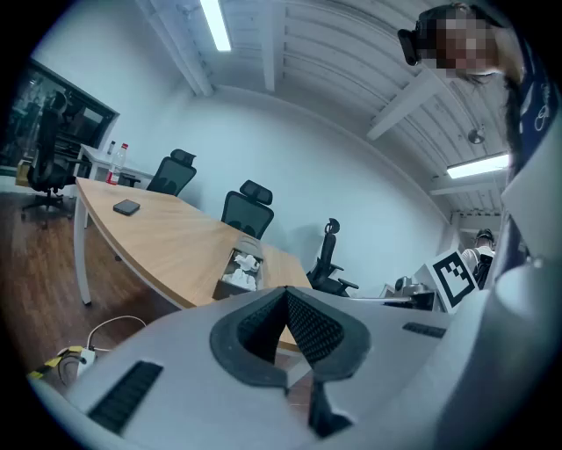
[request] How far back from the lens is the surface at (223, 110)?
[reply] 165cm.
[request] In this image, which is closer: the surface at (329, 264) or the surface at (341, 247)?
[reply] The surface at (329, 264).
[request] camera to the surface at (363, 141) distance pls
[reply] 167cm.
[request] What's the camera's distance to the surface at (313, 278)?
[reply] 145cm.
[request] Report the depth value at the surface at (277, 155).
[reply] 174cm.
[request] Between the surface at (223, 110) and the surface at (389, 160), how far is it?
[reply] 281cm.
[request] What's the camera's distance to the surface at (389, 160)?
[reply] 170cm.
